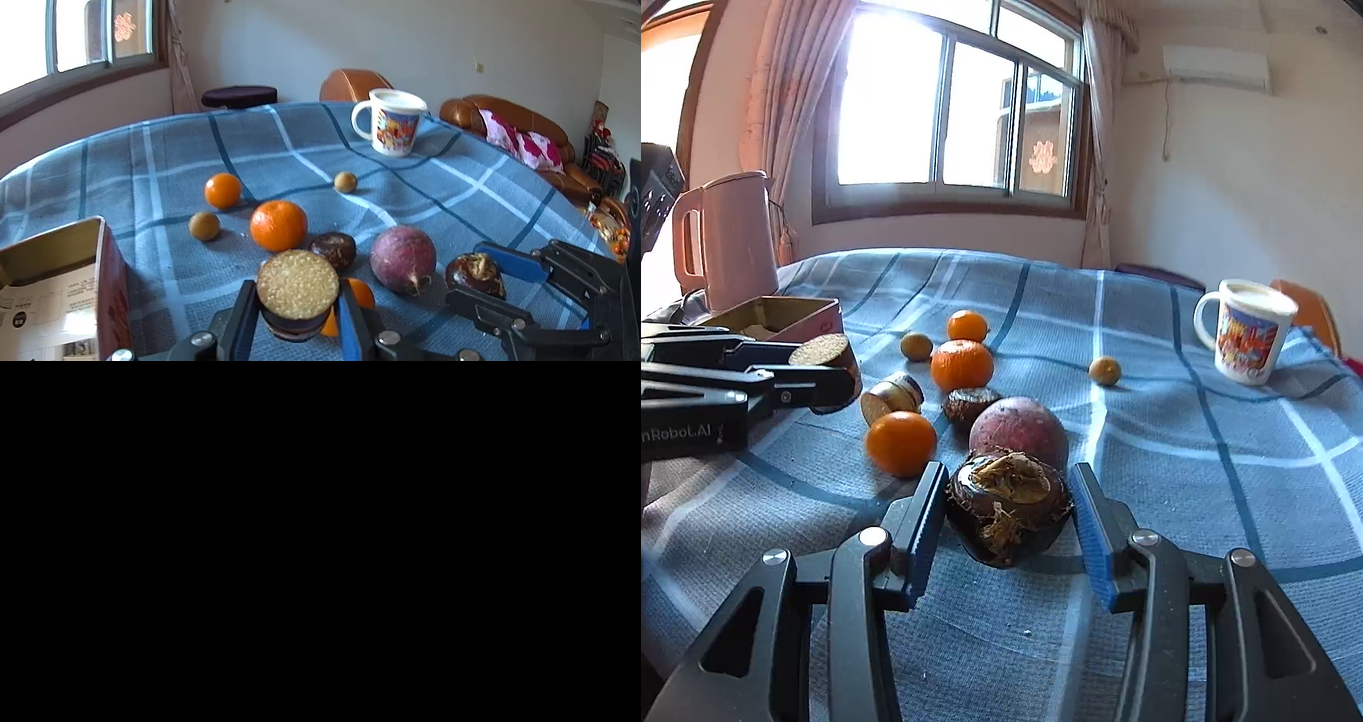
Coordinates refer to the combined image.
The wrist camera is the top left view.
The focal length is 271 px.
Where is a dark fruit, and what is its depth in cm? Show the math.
Position in the image: (333, 250)
Edges: (319, 234), (353, 261)
Apparent size = √((353 − 319)² + (261 − 234)²) = 43 px
Actual size ≈ 3.4 cm
Depth = focal length × actual size ÷ apparent size = 271 × 3.4 ÷ 43 = 21.4 cm
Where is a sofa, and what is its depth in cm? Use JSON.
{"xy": [516, 132], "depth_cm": 174.3}
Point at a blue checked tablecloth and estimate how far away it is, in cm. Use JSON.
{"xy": [171, 181], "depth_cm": 30.7}
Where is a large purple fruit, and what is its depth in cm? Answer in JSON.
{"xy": [403, 259], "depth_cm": 17.0}
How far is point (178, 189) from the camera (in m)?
0.296
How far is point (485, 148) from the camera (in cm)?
36.8
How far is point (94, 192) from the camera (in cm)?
27.4
